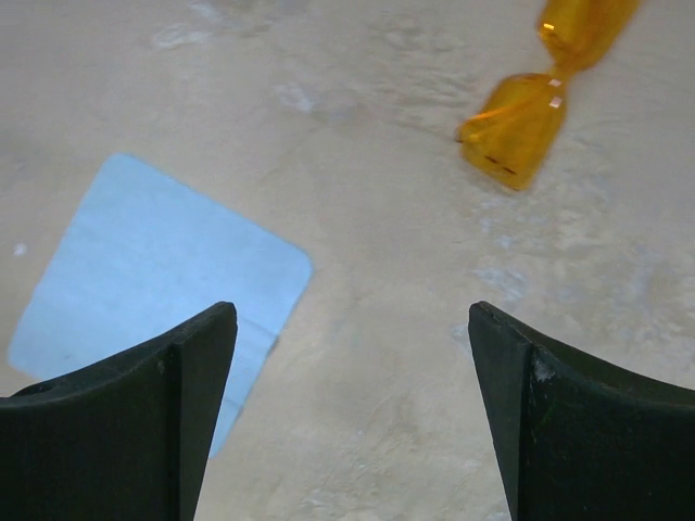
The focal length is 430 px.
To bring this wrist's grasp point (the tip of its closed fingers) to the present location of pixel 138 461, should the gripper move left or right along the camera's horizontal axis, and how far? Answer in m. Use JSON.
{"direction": "left", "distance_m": 0.042}

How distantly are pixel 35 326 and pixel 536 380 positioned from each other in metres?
0.272

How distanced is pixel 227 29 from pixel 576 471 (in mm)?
265

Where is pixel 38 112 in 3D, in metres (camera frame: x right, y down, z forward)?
(-0.182, -0.089, 0.242)

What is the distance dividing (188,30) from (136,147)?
2.88 inches

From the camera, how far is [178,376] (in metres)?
0.102

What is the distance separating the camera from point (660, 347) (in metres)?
0.248

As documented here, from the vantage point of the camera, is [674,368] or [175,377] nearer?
[175,377]

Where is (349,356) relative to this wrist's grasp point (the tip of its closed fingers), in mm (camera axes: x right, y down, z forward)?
(-2, 37, 98)

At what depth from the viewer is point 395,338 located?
9.74 inches

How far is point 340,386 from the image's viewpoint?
0.812ft

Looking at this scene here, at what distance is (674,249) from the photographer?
0.811 ft

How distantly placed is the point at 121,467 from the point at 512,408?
9.0cm

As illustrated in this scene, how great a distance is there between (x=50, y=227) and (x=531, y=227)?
0.914ft

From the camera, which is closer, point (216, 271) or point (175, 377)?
point (175, 377)

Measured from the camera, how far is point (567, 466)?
0.269 ft

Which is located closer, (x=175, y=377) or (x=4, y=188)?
(x=175, y=377)

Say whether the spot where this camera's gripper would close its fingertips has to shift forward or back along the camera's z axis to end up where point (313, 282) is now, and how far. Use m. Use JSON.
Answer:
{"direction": "forward", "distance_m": 0.097}

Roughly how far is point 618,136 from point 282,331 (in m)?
0.226

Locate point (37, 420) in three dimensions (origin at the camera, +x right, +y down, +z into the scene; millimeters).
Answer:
(-43, 21, 58)

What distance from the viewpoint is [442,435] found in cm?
24.9

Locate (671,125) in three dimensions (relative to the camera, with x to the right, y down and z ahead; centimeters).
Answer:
(18.5, -8.2, 24.5)

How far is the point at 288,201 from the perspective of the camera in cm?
24.5

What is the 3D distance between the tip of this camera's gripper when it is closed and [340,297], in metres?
0.097

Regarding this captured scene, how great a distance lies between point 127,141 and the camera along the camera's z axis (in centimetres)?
24.3
